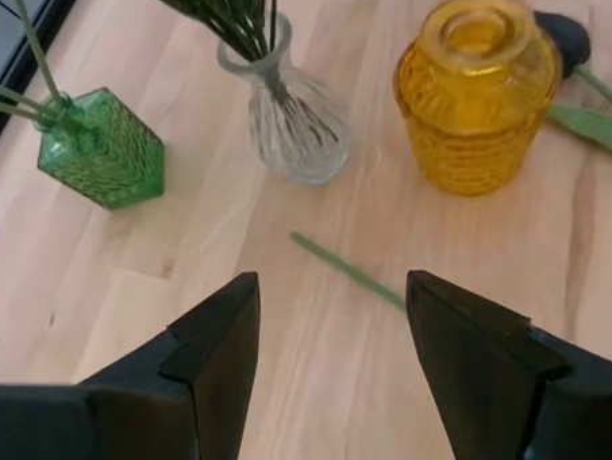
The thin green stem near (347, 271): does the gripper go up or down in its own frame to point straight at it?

It's down in the gripper's frame.

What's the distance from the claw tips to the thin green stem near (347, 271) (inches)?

Roughly 6.0 inches.

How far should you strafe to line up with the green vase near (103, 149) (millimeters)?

Roughly 131 millimeters to the left.

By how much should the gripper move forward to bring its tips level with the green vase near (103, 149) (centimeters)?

Something like 18.3 centimeters.

